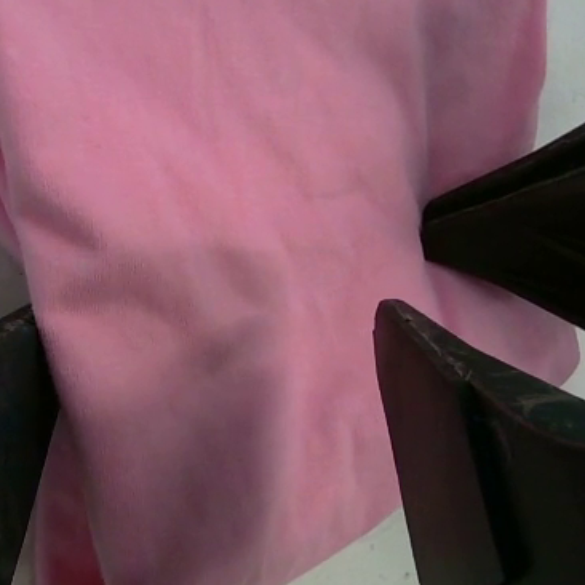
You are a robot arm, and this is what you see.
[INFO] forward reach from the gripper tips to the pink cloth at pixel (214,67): 6 cm
